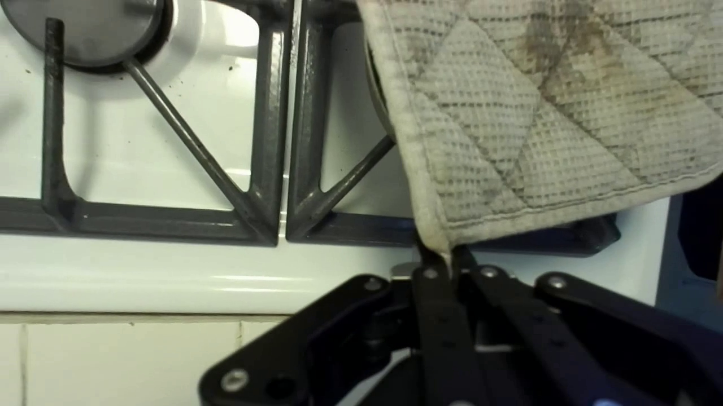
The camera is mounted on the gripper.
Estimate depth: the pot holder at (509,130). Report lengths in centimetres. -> 16.8
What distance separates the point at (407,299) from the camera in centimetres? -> 12.3
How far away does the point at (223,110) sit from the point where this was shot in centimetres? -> 26.7
